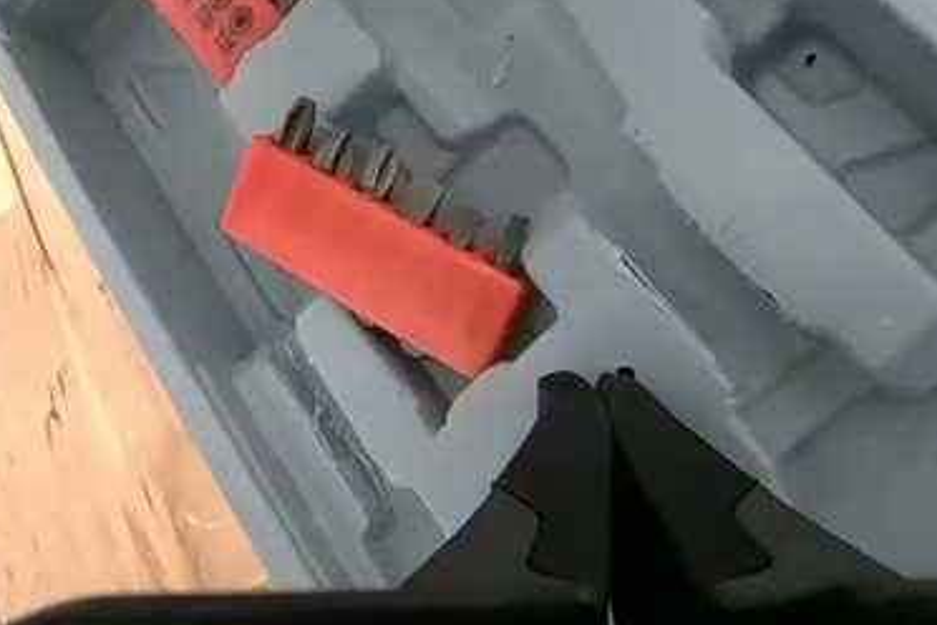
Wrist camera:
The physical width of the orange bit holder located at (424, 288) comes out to 1.7 cm.
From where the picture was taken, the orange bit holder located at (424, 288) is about 12.0 cm away.
